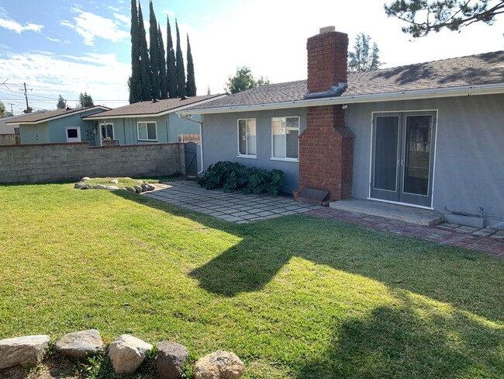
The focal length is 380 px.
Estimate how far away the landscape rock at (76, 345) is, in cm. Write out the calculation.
Endpoints: (55, 348), (102, 340)
Real size ≈ 37.2 cm
Size in the image = √((102 − 55)² + (348 − 340)²) = 48 px
Depth = focal length × real size / size in the image = 380 × 37.2 / 48 = 294.5 cm
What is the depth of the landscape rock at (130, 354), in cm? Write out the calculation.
Endpoints: (108, 347), (152, 347)
Real size ≈ 32.5 cm
Size in the image = 152 − 108 = 44 px
Depth = focal length × real size / size in the image = 380 × 32.5 / 44 = 280.7 cm
